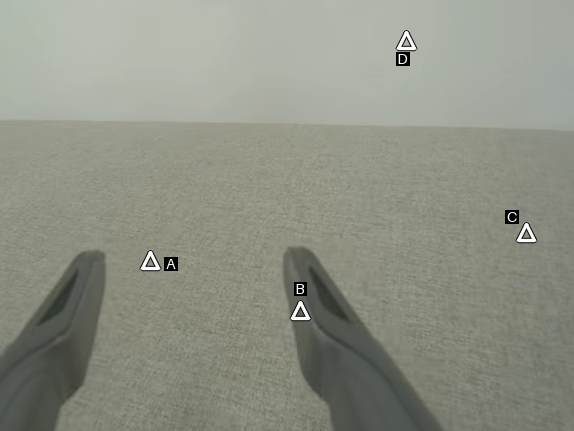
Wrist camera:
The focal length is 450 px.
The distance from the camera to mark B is 93 millimeters.
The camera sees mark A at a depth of 232 millimeters.
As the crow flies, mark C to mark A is 191 millimeters.
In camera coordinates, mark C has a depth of 244 millimeters.
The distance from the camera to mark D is 500 millimeters.
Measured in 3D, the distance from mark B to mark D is 471 millimeters.
